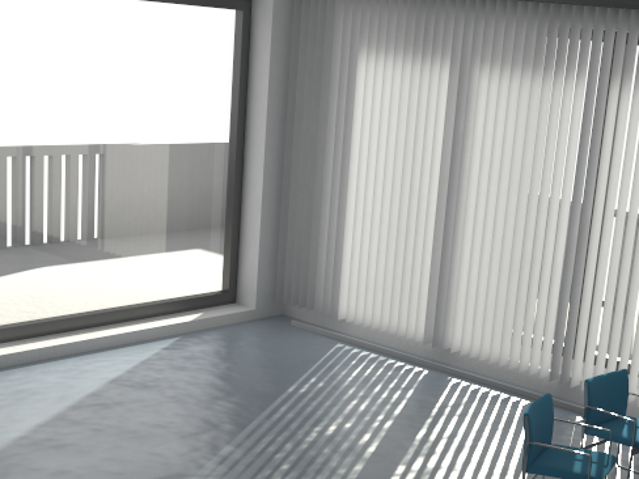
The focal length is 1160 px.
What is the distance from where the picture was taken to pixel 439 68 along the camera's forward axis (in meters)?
9.91

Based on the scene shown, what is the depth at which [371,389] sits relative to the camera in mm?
9296

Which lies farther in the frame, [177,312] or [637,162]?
[177,312]

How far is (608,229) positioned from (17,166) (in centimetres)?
464

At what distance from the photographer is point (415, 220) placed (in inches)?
402

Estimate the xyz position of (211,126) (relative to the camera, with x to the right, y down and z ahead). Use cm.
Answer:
(-97, -102, 1085)

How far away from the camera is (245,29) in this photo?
10.9 meters

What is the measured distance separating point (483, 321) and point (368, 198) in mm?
1622

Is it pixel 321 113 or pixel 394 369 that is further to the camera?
pixel 321 113

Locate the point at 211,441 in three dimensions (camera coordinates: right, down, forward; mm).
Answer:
(-733, 1375, 7910)

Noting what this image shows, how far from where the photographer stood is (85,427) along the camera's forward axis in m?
8.03

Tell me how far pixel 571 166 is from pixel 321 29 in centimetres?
283

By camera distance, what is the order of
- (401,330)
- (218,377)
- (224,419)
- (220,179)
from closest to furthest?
(224,419), (218,377), (401,330), (220,179)

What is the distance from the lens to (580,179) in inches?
356

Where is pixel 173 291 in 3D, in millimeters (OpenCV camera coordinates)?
(-1333, 483, 10853)

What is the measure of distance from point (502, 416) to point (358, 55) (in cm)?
350

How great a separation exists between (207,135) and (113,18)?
56.8 inches

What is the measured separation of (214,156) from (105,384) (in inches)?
109

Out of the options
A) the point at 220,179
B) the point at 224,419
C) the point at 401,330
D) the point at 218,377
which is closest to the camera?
the point at 224,419

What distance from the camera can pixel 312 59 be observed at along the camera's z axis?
425 inches

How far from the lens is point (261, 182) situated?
11.0 m

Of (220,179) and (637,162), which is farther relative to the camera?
(220,179)

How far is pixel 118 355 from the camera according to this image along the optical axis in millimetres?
9759
